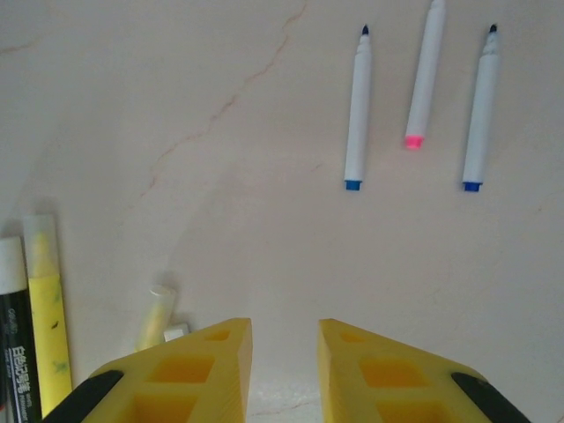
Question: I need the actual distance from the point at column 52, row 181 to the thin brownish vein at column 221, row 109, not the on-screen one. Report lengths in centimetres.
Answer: approx. 10.9 cm

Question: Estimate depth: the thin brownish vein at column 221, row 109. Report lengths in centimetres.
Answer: approx. 19.4 cm

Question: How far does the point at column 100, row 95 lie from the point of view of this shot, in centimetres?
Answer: approx. 19.8 cm

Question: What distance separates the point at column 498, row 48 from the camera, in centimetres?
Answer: approx. 18.2 cm

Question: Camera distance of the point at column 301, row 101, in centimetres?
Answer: approx. 19.1 cm

